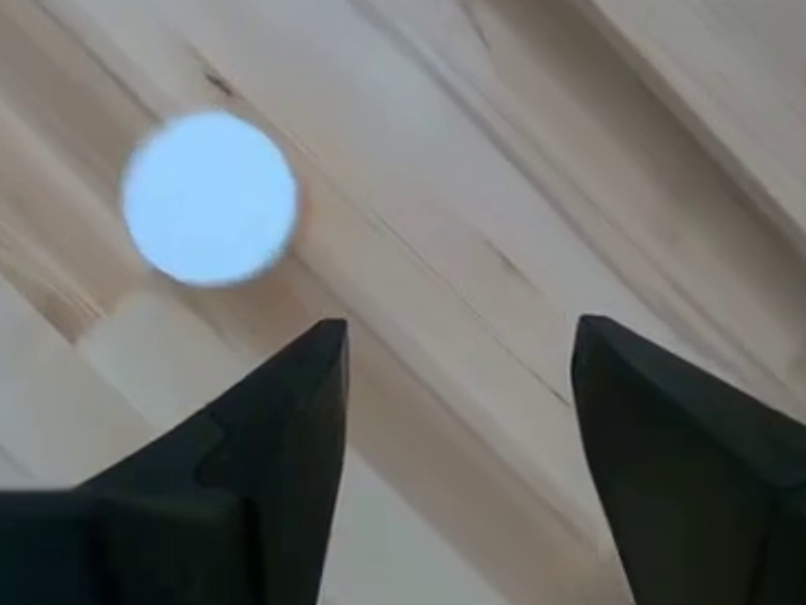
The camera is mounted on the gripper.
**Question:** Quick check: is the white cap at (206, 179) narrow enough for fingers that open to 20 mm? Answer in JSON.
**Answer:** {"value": false}

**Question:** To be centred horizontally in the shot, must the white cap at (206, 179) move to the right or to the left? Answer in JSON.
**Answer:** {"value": "right"}

